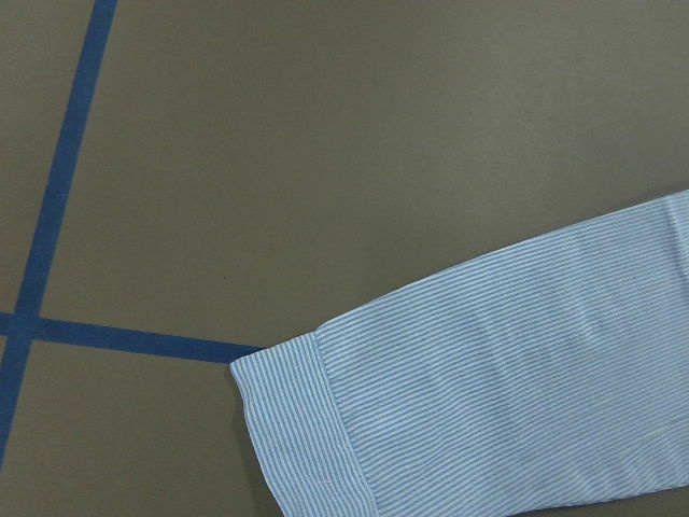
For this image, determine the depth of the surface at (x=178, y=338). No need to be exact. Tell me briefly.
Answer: Estimated at 23cm.
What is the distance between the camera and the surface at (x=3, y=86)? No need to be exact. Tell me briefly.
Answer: Depth: 23cm.
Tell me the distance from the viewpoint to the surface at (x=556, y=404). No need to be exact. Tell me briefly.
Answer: 28cm or so.
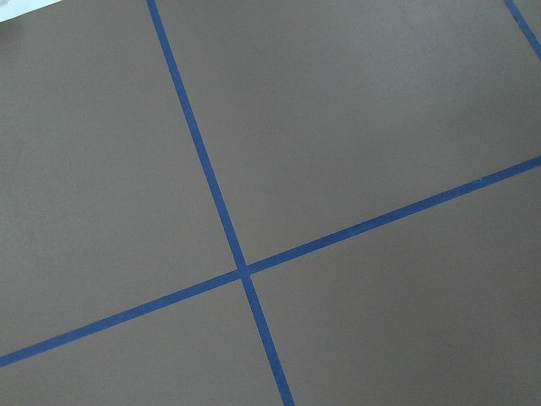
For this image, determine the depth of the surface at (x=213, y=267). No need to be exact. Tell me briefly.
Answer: Estimated at 41cm.
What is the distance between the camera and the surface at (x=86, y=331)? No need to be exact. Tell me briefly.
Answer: Depth: 40cm.
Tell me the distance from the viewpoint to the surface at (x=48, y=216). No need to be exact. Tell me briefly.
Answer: 43cm or so.
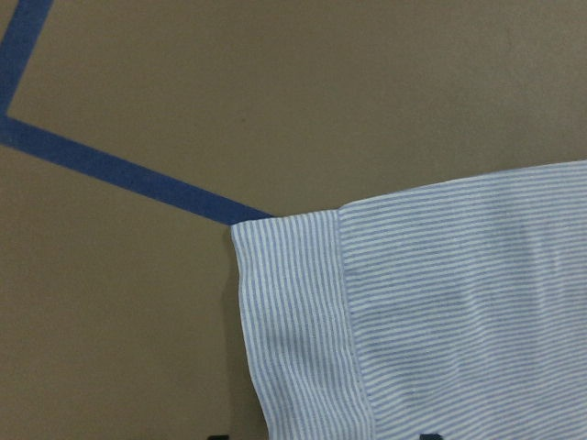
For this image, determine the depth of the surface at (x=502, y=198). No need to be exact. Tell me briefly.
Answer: Estimated at 19cm.
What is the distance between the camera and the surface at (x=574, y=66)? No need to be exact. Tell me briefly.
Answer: Depth: 20cm.
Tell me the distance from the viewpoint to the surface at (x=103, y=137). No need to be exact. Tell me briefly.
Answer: 15cm or so.
